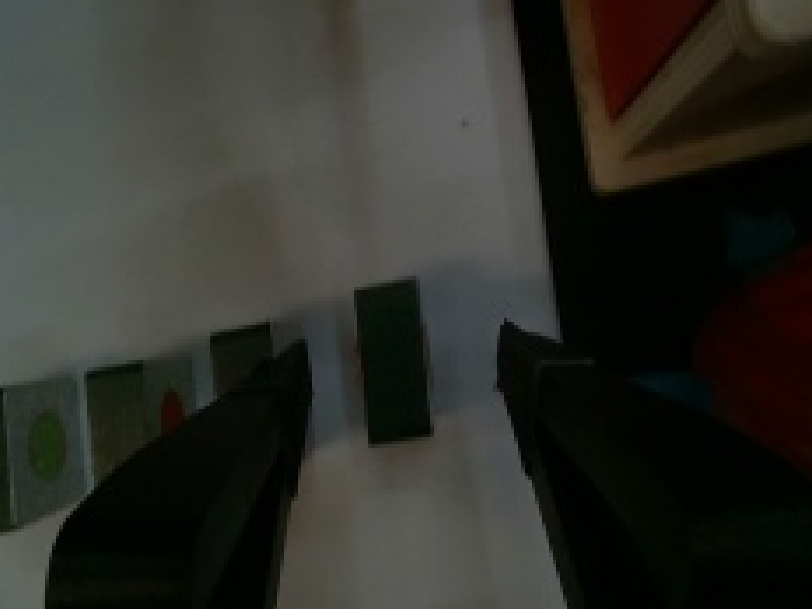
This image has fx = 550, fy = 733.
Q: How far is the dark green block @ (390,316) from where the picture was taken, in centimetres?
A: 17.5 cm
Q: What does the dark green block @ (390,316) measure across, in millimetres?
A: 21 mm
